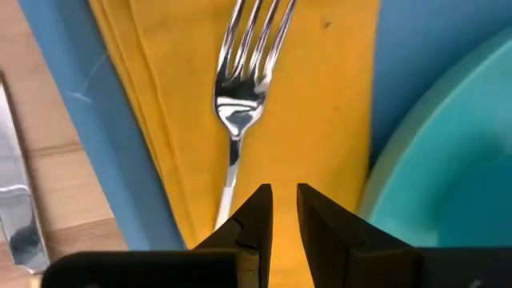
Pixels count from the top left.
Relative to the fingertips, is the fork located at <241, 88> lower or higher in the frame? Higher
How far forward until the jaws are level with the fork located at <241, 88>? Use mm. Around 32 millimetres
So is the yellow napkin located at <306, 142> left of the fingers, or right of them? Right
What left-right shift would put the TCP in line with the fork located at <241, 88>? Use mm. 19 millimetres to the left
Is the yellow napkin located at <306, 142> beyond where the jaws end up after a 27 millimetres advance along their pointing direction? Yes
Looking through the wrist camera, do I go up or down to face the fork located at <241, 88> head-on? Up
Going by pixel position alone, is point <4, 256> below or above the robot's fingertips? Below
